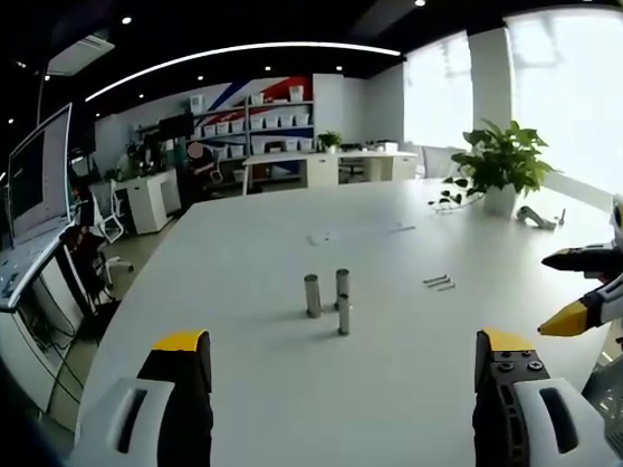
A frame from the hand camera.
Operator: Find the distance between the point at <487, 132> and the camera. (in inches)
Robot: approx. 24.3 in
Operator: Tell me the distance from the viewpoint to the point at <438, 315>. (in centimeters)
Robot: approx. 30.3 cm
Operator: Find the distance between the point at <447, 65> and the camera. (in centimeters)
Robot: approx. 249.9 cm
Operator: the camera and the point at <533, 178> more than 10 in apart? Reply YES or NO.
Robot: YES
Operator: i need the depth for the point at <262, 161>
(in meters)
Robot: approx. 3.088 m
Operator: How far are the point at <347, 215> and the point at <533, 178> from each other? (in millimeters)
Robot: approx. 694 mm
